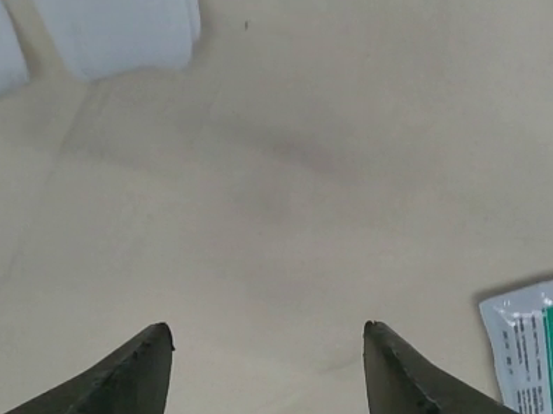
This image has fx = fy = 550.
Question: Tell me how far into the scene the spot at (238, 371) sits, measured from the camera. Answer in inches.
Answer: ~9.2 in

Question: What's the distance from my viewpoint to the spot at (329, 382)? Answer in inches.
Answer: ~9.3 in

Question: Okay, the spot at (272, 72) versus the spot at (534, 403): which one's closer to the camera?
Answer: the spot at (272, 72)

Question: Please report the distance between the lens and the spot at (245, 309). Answer in inches.
Answer: ~8.7 in

Question: What distance is the spot at (514, 344) from the camera at? Answer in inches.
Answer: ~8.7 in

Question: i need the depth for the spot at (233, 323)
Answer in inches.
Answer: ~8.8 in

Question: Calculate the distance from the spot at (534, 403) to the spot at (329, 382). Answer in inches.
Answer: ~3.7 in

